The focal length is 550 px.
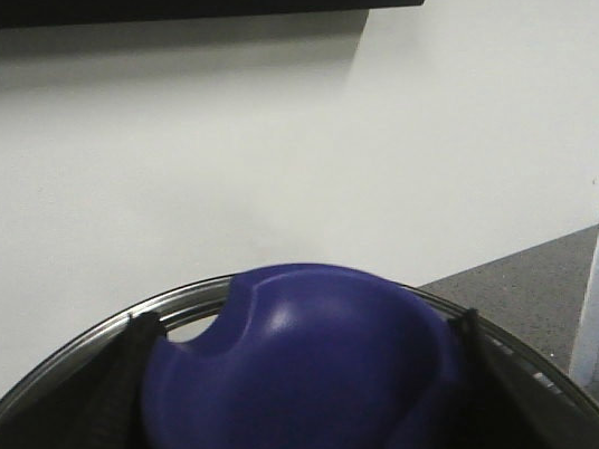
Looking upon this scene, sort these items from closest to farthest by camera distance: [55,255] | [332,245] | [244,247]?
[55,255] → [244,247] → [332,245]

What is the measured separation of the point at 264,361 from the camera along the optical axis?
113mm

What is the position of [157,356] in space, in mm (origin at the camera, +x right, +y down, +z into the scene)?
(-25, 23, 100)

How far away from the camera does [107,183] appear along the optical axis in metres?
0.39

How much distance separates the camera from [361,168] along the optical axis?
1.633 ft

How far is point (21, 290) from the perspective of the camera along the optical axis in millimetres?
394

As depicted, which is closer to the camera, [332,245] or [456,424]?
[456,424]

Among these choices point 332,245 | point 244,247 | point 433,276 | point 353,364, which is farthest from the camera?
point 433,276

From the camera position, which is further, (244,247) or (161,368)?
(244,247)

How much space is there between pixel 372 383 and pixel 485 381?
0.089ft

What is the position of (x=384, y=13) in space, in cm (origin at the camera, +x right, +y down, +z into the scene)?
(7.1, -17.5, 45.1)

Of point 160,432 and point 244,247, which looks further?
point 244,247

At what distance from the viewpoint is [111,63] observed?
36.5cm

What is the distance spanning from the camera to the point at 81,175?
1.254 feet

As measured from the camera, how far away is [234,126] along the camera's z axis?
0.42 metres

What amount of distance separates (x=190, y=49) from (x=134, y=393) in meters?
0.34

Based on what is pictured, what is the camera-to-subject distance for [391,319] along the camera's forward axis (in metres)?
0.12

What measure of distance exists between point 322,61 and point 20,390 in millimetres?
348

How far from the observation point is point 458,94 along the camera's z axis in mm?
517

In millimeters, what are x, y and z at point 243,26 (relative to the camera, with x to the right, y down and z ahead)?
(-41, -145, 398)

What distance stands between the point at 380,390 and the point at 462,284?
1.641ft

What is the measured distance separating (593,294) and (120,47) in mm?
506

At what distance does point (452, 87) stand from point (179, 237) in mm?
284
